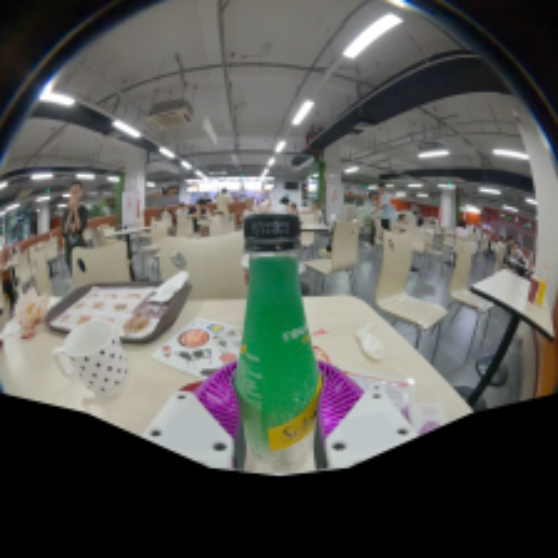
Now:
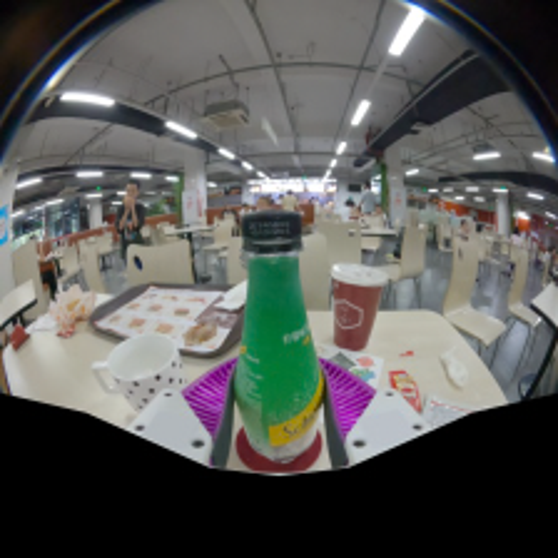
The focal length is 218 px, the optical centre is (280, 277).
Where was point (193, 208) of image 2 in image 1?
[132, 208]
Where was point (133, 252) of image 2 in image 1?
[77, 255]
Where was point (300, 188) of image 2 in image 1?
[237, 186]
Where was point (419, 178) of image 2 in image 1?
[359, 175]
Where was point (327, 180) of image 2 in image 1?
[265, 178]
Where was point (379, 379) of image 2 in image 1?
hidden
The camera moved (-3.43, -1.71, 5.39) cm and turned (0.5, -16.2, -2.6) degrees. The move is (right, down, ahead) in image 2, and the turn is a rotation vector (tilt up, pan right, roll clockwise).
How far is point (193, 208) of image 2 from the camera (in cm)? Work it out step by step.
Match in image 1: (132, 208)
Lens distortion: too large to triangulate
Depth ≈ 590.3 cm
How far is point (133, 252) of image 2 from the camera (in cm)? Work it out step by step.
Match in image 1: (77, 255)
Lens distortion: too large to triangulate
Depth ≈ 76.0 cm
